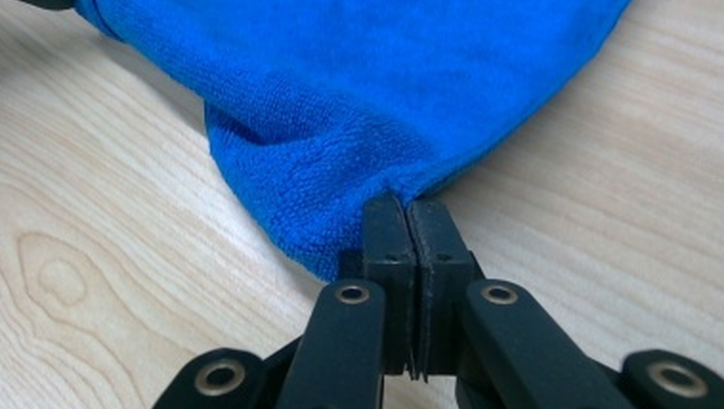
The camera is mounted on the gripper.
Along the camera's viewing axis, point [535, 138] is 154 millimetres out.
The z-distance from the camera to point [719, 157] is 140 millimetres.
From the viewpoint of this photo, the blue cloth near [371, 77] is 176 millimetres away.
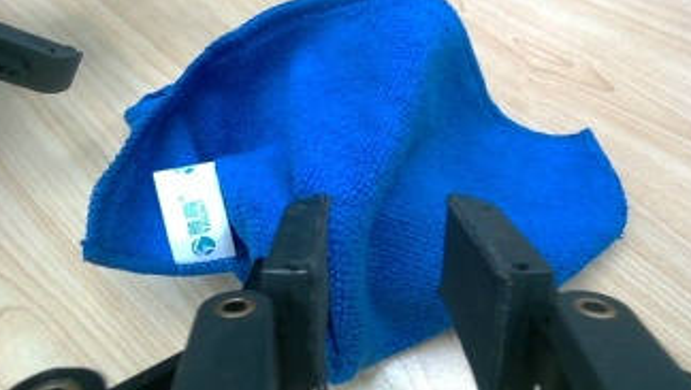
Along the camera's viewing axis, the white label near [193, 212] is 155 millimetres out.
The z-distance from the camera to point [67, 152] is 230 millimetres.
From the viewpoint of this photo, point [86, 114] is 244 millimetres away.
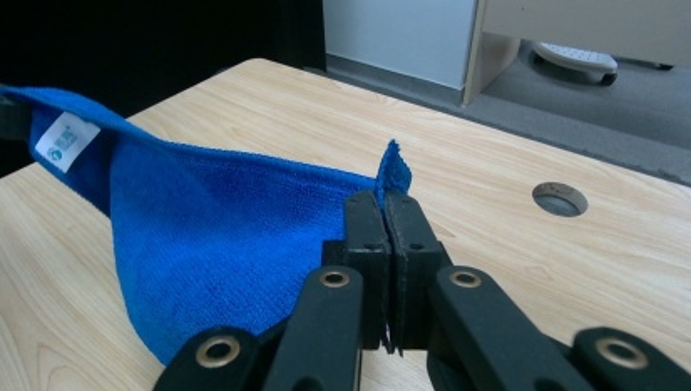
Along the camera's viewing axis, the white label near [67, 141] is 205 millimetres out.
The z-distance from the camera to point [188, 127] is 505 millimetres.
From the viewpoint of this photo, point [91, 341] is 282 millimetres away.
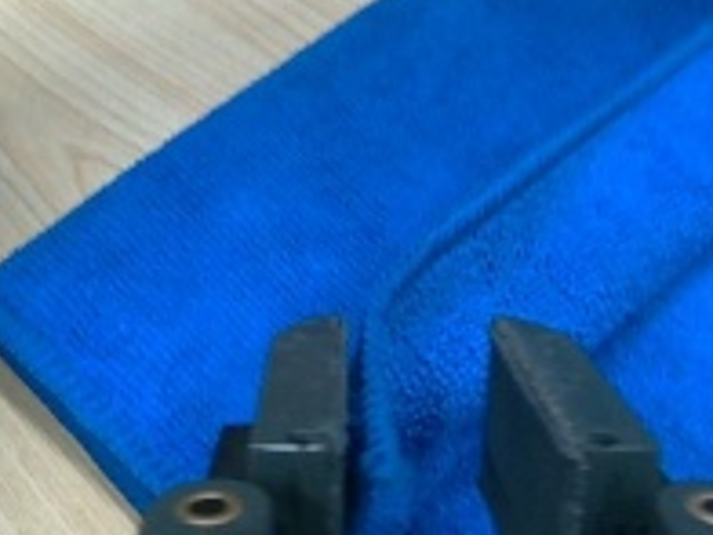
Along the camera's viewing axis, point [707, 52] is 195 millimetres out.
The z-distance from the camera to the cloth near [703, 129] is 180 millimetres.
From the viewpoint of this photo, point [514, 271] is 149 millimetres away.
